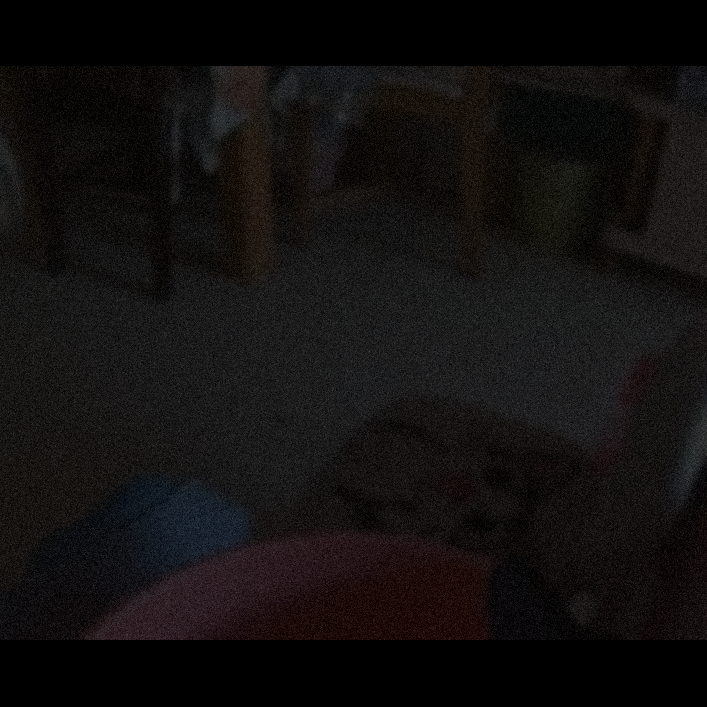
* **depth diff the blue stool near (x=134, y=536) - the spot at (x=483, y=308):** -110.1 cm
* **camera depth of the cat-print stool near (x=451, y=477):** 62.2 cm
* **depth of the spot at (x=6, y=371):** 115.2 cm
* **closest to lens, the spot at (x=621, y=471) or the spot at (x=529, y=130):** The spot at (x=621, y=471)
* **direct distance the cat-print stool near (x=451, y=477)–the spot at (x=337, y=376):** 58.5 cm
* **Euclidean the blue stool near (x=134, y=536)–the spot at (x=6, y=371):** 101.6 cm
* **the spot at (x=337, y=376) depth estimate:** 118.9 cm
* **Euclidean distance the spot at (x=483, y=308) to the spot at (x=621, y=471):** 98.2 cm
